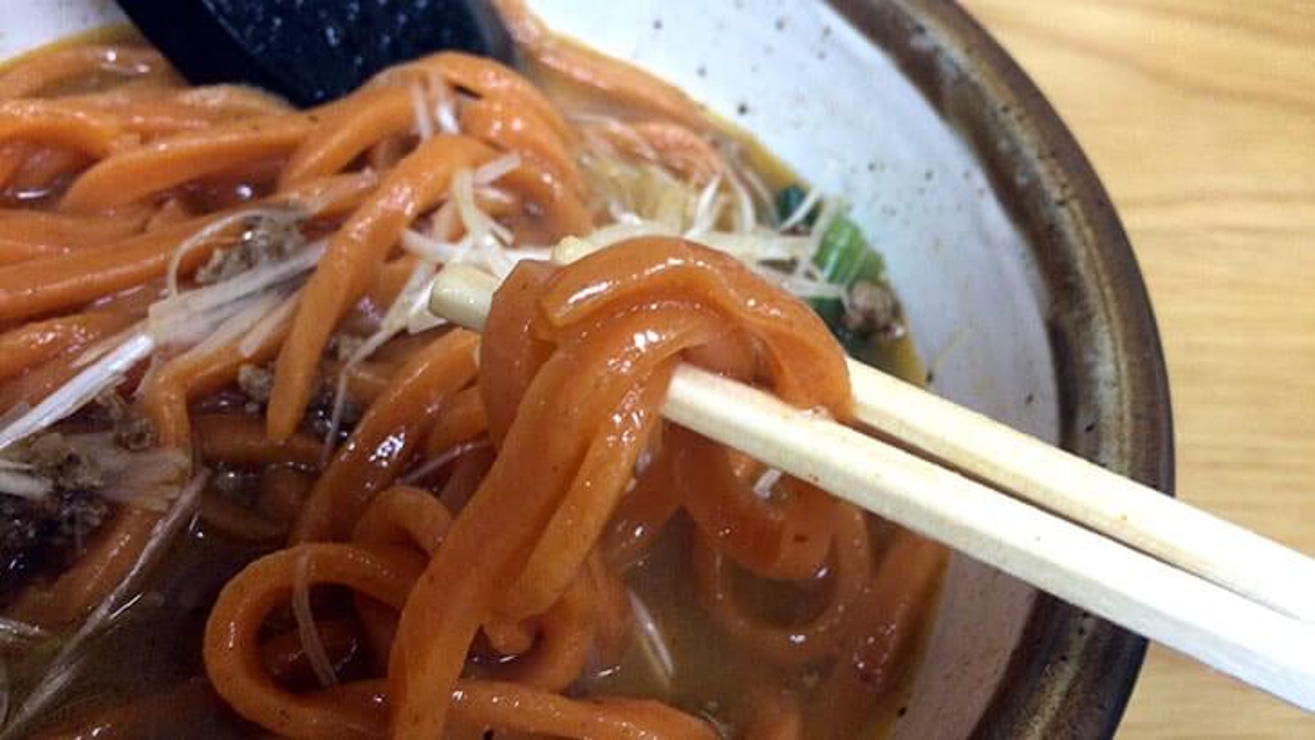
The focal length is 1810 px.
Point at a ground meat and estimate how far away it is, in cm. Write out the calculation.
Position in the image: (251, 249)
Endpoints: (195, 278), (295, 226)
Apparent span = sqrt((295 - 195)^2 + (278 - 226)^2) = 113 px
Physical span: about 1.6 cm
Distance = focal length * physical span / apparent span = 1810 * 1.6 / 113 = 25.6 cm
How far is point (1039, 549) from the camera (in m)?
0.194
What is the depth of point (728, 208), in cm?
30.0
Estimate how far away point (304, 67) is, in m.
0.290
